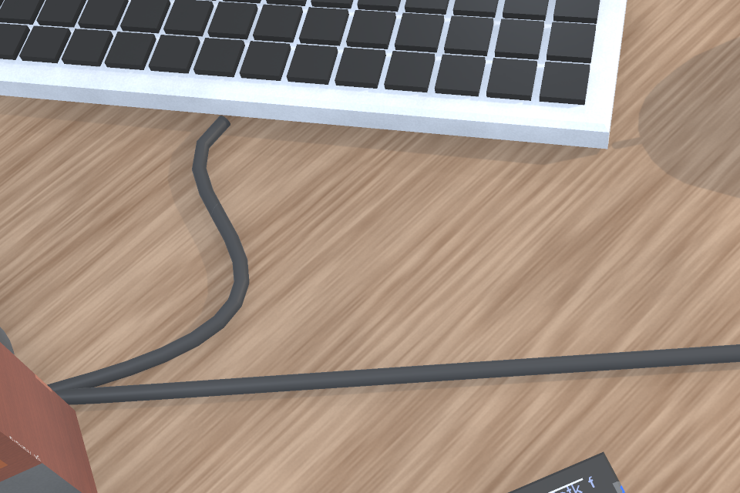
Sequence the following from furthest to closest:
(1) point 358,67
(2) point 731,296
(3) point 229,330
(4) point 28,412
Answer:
1. (1) point 358,67
2. (3) point 229,330
3. (2) point 731,296
4. (4) point 28,412

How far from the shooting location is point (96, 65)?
1.336ft

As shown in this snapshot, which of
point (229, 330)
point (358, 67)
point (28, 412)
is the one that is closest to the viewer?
point (28, 412)

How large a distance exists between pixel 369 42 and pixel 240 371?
0.441ft

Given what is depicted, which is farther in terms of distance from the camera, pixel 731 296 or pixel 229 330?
pixel 229 330

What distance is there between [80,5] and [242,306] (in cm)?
15.7

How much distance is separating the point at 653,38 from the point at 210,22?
173mm

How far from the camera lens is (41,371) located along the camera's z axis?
1.175 feet

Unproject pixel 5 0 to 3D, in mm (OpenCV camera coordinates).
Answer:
(-154, -104, 431)

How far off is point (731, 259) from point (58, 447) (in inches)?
8.81

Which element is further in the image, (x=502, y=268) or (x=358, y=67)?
(x=358, y=67)

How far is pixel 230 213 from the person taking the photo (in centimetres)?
38.0

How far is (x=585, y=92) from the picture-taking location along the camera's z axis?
0.362m

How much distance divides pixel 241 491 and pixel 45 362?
0.089 metres

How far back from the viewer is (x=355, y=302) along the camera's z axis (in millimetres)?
353

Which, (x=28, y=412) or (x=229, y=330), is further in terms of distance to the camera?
(x=229, y=330)

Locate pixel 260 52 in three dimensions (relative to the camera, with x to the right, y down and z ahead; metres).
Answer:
(-0.042, -0.075, 0.395)

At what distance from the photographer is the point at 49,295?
14.71 inches

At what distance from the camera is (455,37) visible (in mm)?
384

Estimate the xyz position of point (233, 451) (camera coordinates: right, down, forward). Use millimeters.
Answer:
(-44, 67, 332)

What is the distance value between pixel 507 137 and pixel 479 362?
90 millimetres

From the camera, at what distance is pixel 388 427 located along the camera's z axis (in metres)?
0.328

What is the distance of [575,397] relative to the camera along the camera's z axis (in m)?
0.324
